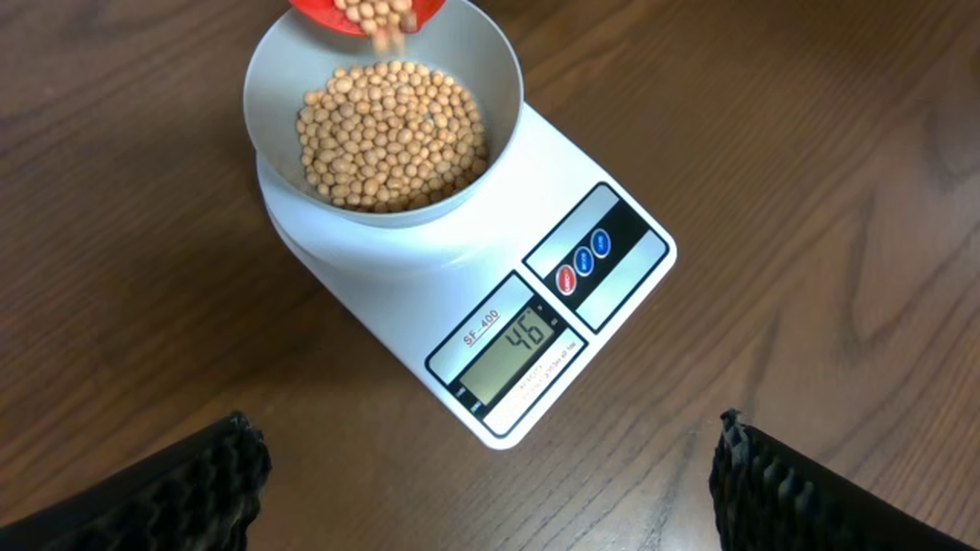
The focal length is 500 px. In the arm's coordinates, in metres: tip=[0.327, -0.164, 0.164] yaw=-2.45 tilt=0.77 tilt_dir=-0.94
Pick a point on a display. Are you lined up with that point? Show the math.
Display: pixel (525, 335)
Where the gripper would land if lowered straight down: (472, 440)
Gap right in the image ≈ 0.026 m
Gap up in the image ≈ 0.051 m
Image right, in the arm's axes = (cos(yaw), sin(yaw)) = (cos(-2.45), sin(-2.45)) = (-0.770, -0.638)
Image up, in the arm's axes = (-sin(yaw), cos(yaw)) = (0.638, -0.770)
Move = gap right × image right + gap up × image up = 0.026 × (-0.770, -0.638) + 0.051 × (0.638, -0.770) = (0.013, -0.056) m
Goal = tip + move = (0.327, -0.164) + (0.013, -0.056) = (0.340, -0.220) m
Length of the move = √(0.013² + (-0.056)²) = 0.057 m
Lined up (within 0.02 m)? 0.057 ≥ 0.02, so no
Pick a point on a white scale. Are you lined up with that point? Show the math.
White scale: pixel (495, 291)
Where the gripper would land if lowered straight down: (472, 440)
Gap right in the image ≈ 0.010 m
Gap up in the image ≈ 0.073 m
Image right, in the arm's axes = (cos(yaw), sin(yaw)) = (cos(-2.45), sin(-2.45)) = (-0.770, -0.638)
Image up, in the arm's axes = (-sin(yaw), cos(yaw)) = (0.638, -0.770)
Move = gap right × image right + gap up × image up = 0.010 × (-0.770, -0.638) + 0.073 × (0.638, -0.770) = (0.039, -0.063) m
Goal = tip + move = (0.327, -0.164) + (0.039, -0.063) = (0.366, -0.227) m
Length of the move = √(0.039² + (-0.063)²) = 0.074 m
Lined up (within 0.02 m)? 0.074 ≥ 0.02, so no
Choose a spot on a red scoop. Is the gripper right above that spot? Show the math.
Red scoop: pixel (345, 25)
Where the gripper would land if lowered straight down: (472, 440)
Gap right in the image ≈ -0.059 m
Gap up in the image ≈ 0.161 m
Image right, in the arm's axes = (cos(yaw), sin(yaw)) = (cos(-2.45), sin(-2.45)) = (-0.770, -0.638)
Image up, in the arm's axes = (-sin(yaw), cos(yaw)) = (0.638, -0.770)
Move = gap right × image right + gap up × image up = -0.059 × (-0.770, -0.638) + 0.161 × (0.638, -0.770) = (0.148, -0.086) m
Goal = tip + move = (0.327, -0.164) + (0.148, -0.086) = (0.475, -0.250) m
Length of the move = √(0.148² + (-0.086)²) = 0.171 m
Lined up (within 0.02 m)? 0.171 ≥ 0.02, so no
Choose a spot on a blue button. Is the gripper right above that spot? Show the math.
Blue button: pixel (601, 238)
Where the gripper would land if lowered straight down: (472, 440)
Gap right in the image ≈ 0.067 m
Gap up in the image ≈ 0.106 m
Image right, in the arm's axes = (cos(yaw), sin(yaw)) = (cos(-2.45), sin(-2.45)) = (-0.770, -0.638)
Image up, in the arm's axes = (-sin(yaw), cos(yaw)) = (0.638, -0.770)
Move = gap right × image right + gap up × image up = 0.067 × (-0.770, -0.638) + 0.106 × (0.638, -0.770) = (0.016, -0.124) m
Goal = tip + move = (0.327, -0.164) + (0.016, -0.124) = (0.343, -0.288) m
Length of the move = √(0.016² + (-0.124)²) = 0.125 m
Lined up (within 0.02 m)? 0.125 ≥ 0.02, so no
